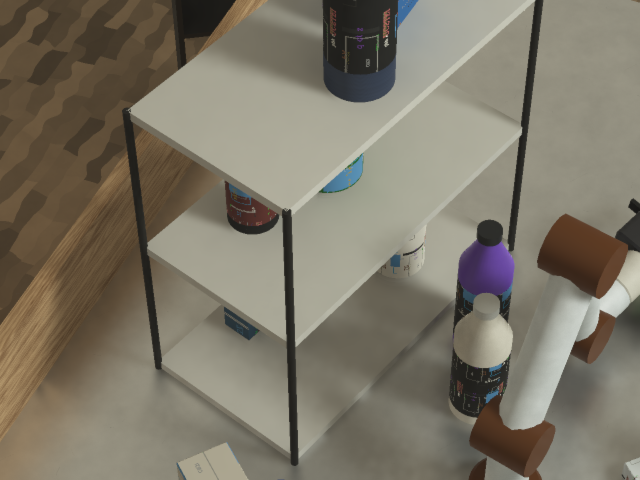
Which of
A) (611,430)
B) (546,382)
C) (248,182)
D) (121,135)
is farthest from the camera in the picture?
(121,135)

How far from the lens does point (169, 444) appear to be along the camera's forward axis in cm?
207.4

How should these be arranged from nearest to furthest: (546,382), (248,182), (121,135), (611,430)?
(248,182) → (546,382) → (611,430) → (121,135)

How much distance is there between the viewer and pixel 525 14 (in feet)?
8.415

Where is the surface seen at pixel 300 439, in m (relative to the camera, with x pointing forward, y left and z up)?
(2.063, 0.023, -0.235)

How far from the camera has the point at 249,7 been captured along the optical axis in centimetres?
238.9

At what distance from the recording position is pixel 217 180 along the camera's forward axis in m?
2.352

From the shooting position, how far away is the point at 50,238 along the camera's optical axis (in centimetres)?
336.2

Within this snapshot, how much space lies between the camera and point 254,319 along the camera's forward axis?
1907 mm

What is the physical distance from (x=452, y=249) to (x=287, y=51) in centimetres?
48.3

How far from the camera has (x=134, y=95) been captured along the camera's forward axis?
11.864 ft

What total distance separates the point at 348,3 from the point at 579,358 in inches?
23.45

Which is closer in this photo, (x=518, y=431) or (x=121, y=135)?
(x=518, y=431)

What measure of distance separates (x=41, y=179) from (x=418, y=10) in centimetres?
168.9

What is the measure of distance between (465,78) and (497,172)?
18.5 centimetres

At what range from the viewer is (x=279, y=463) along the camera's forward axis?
2.055 meters

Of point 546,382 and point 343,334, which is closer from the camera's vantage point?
point 546,382

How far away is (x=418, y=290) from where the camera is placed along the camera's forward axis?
86.99 inches

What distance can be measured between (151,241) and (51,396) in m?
0.269

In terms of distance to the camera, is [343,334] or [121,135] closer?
[343,334]

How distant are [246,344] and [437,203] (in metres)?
0.315

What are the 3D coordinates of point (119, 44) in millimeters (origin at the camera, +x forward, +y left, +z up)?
(3717, 426, 415)

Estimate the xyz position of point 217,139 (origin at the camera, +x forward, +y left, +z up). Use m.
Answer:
(1.787, 0.105, 0.103)
